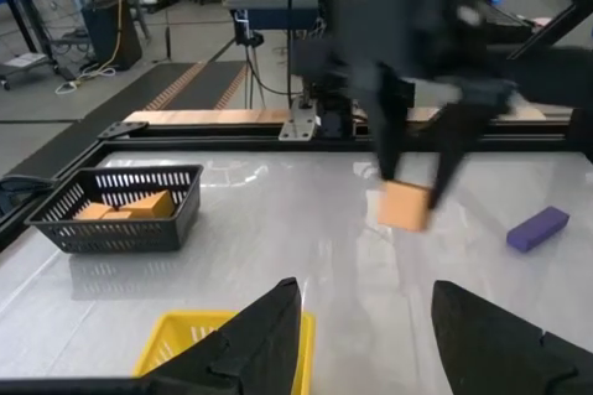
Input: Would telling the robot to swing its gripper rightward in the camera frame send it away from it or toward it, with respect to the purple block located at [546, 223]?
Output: toward it
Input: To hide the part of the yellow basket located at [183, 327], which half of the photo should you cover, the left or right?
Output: left
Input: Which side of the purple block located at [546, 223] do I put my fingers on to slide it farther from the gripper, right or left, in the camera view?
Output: left
